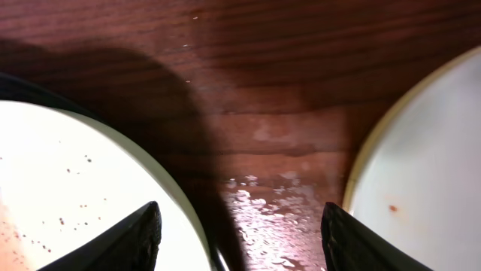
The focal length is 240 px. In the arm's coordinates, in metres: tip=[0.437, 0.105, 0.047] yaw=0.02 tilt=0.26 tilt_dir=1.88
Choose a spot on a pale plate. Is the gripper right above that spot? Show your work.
Pale plate: at (413, 191)
Where the gripper would land: (245, 173)
Error right in the picture ≈ 0.094 m
Error up in the picture ≈ -0.003 m
Picture right, in the arm's axes = (cos(yaw), sin(yaw)) = (cos(0.02), sin(0.02)) = (1.000, 0.020)
Picture up, in the arm's axes = (-sin(yaw), cos(yaw)) = (-0.020, 1.000)
Move = error right × picture right + error up × picture up = 0.094 × (1.000, 0.020) + (-0.003) × (-0.020, 1.000) = (0.094, -0.001) m
Goal = tip + move = (0.437, 0.105) + (0.094, -0.001) = (0.531, 0.104) m
Distance to move = √(0.094² + (-0.001)²) = 0.094 m
Lined up (within 0.02 m)? 0.094 ≥ 0.02, so no
